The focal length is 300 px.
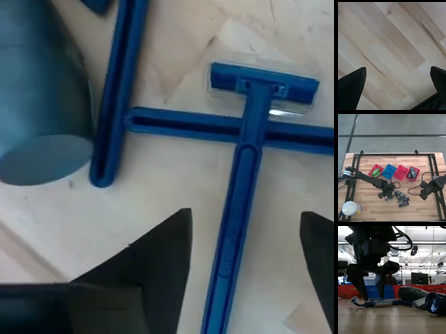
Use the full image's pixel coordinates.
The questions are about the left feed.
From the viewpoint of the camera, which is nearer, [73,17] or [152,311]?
[152,311]

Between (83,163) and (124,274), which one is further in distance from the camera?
(83,163)

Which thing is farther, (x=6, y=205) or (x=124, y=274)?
(x=6, y=205)

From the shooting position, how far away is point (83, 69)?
142 mm

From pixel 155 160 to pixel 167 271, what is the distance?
7.2 cm

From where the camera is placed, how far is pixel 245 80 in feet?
0.378

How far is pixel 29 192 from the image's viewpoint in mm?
160

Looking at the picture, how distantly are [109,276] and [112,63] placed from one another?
3.80 inches

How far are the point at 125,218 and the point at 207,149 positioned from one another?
50 millimetres

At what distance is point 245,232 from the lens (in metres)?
0.117

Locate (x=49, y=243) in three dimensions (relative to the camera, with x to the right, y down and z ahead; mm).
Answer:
(-55, 37, 155)

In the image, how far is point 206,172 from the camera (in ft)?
0.435

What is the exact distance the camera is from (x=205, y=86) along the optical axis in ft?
0.437

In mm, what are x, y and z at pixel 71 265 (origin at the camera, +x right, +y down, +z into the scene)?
(-45, 47, 152)

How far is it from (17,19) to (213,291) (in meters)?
0.131

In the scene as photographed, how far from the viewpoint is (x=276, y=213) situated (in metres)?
0.123

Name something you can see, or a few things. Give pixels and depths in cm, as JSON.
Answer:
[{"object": "dark grey tube", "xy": [13, 93], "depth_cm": 12.2}]

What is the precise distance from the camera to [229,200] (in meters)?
0.118
